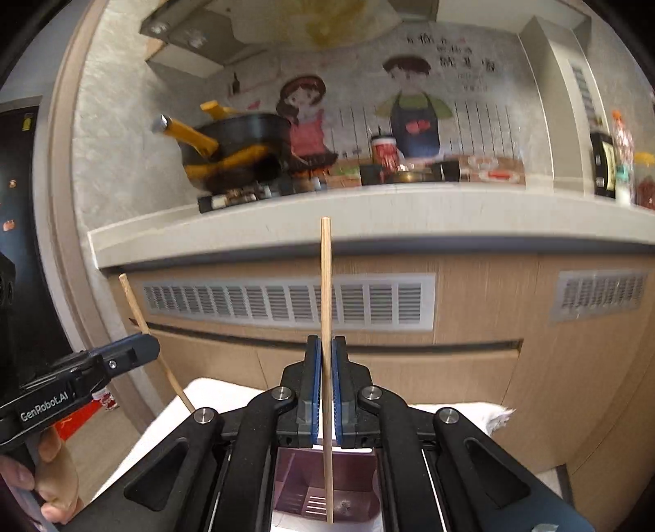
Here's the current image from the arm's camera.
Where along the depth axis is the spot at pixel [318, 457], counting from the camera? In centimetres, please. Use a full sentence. The range from the camera to the spot at pixel [318, 457] is 21.2 cm.
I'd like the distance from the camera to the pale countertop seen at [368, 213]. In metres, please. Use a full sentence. The z-distance from the camera to the pale countertop seen at [368, 213] is 0.266 m.
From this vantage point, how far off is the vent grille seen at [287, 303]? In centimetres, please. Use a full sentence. Relative to the camera, the vent grille seen at [287, 303] sits at a depth of 36.4 cm.
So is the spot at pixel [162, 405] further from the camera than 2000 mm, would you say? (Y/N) N.
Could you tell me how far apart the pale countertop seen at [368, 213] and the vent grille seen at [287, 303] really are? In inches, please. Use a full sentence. The 3D distance between the pale countertop seen at [368, 213] and the vent grille seen at [287, 303] comes to 7.0 in.
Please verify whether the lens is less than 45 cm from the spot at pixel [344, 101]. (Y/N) N.
